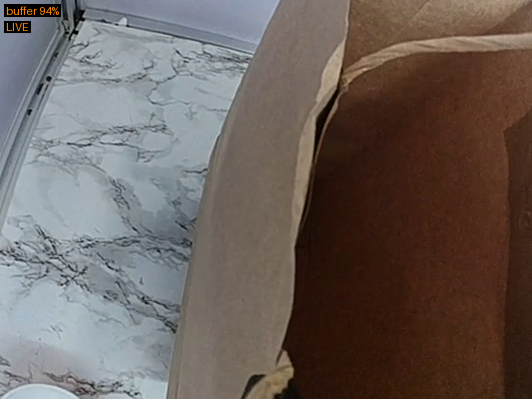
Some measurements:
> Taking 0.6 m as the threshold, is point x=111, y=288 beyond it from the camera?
no
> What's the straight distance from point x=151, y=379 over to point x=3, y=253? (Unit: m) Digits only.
0.21
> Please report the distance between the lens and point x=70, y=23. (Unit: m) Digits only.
0.52
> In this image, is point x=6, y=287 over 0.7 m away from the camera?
no
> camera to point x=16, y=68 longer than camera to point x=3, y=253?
yes
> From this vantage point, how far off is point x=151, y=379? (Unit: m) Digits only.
0.37
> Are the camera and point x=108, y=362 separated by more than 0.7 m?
no
